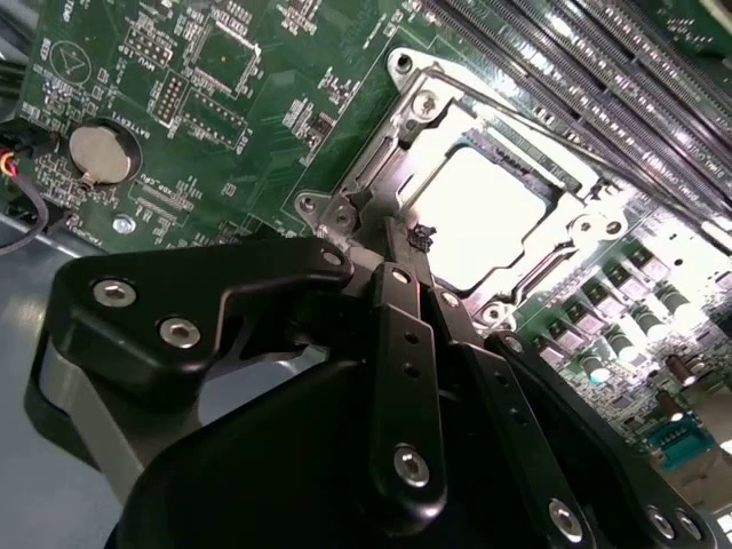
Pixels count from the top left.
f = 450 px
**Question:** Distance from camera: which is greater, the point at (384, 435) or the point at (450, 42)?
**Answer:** The point at (450, 42).

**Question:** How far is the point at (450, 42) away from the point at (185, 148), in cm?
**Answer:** 9.1 cm.

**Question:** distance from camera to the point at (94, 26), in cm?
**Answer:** 13.4 cm.

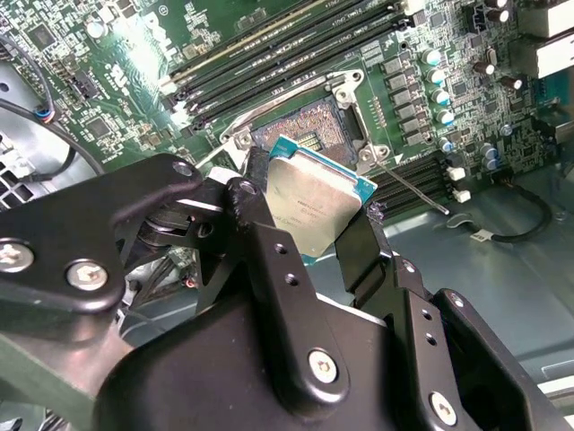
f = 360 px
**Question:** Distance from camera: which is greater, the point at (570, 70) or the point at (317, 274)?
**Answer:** The point at (317, 274).

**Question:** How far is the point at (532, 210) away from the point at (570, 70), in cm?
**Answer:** 8.6 cm.

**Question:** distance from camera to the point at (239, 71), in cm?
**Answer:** 21.7 cm.

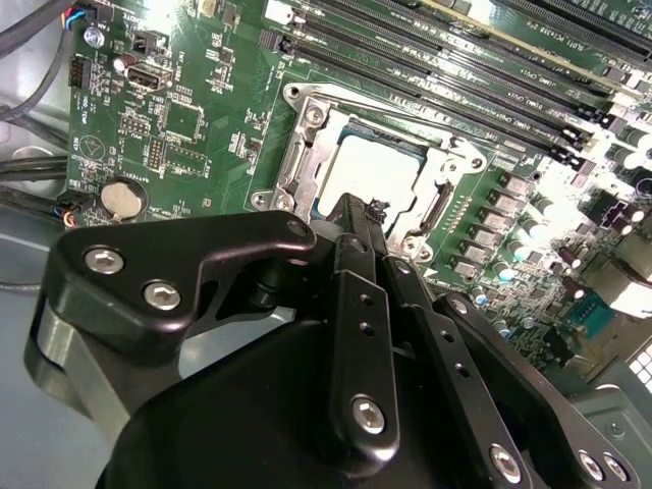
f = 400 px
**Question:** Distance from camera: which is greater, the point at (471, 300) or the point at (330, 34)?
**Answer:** The point at (471, 300).

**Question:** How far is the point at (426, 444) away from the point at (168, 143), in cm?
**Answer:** 17.5 cm.

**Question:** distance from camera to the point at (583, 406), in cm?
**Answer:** 20.8 cm.

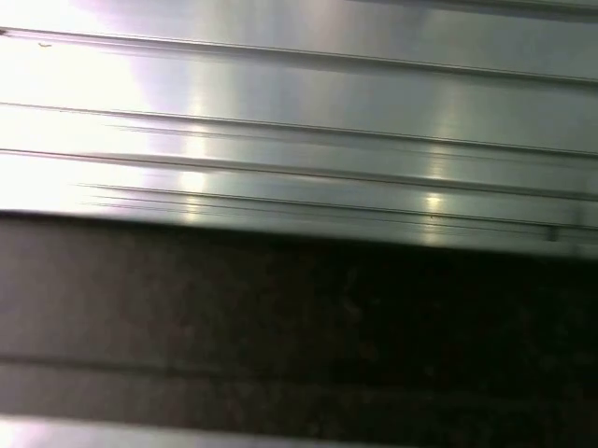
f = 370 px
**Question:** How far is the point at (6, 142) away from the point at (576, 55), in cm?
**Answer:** 32.0 cm.

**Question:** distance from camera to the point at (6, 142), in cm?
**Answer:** 21.1 cm.

